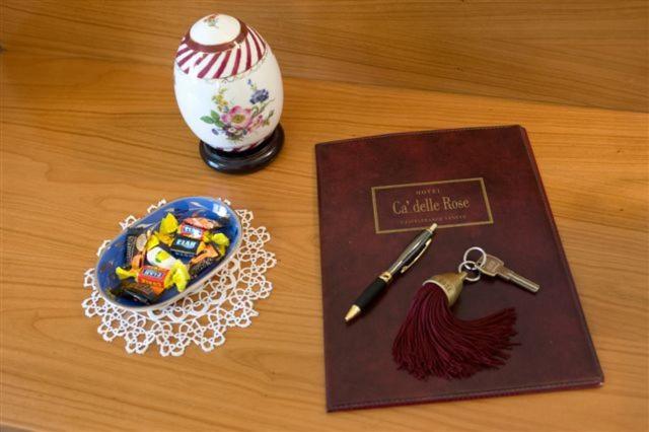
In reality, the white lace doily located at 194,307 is 174 millimeters wide.
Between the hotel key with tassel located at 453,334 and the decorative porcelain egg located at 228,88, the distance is 310 millimeters.
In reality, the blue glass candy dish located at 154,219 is 87 millimeters wide.
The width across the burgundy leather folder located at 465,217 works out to 260 millimeters.
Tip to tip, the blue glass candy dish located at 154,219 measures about 152 millimeters.
